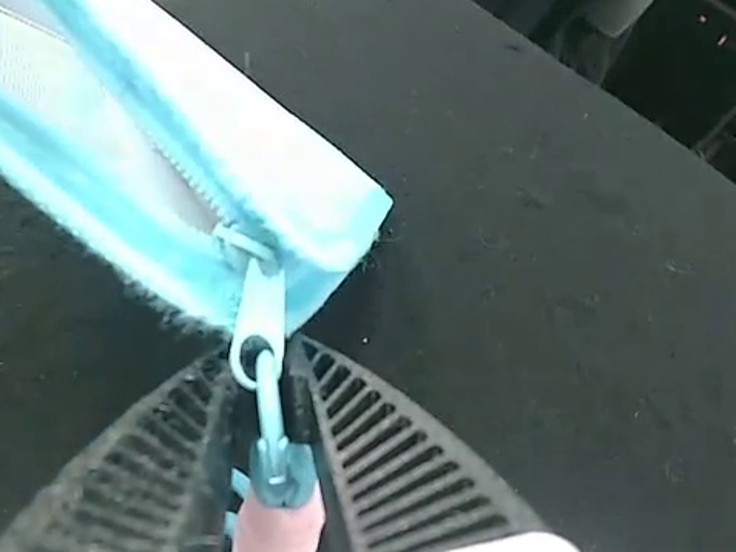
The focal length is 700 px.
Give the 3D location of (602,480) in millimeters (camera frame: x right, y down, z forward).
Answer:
(88, 77, 274)

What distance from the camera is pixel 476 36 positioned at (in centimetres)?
43.3

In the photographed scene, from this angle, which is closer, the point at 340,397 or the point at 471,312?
the point at 340,397

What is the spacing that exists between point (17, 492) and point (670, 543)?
0.226 meters

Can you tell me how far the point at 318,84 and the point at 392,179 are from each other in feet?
0.223

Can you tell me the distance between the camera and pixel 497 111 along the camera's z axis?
393 mm

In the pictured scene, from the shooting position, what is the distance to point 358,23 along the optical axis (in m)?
0.398

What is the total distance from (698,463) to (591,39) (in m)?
0.551

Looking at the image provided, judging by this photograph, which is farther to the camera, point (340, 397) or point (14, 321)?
point (14, 321)

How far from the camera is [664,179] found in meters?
0.407

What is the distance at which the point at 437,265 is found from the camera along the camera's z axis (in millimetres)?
307

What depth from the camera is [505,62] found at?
0.426 metres

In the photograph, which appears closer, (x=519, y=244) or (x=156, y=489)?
(x=156, y=489)

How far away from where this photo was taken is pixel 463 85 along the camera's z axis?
397mm

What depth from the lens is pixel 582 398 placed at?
29.4 cm

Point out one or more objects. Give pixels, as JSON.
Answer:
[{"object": "zipper", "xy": [184, 179]}]

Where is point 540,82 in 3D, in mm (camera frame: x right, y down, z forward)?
(104, -117, 427)
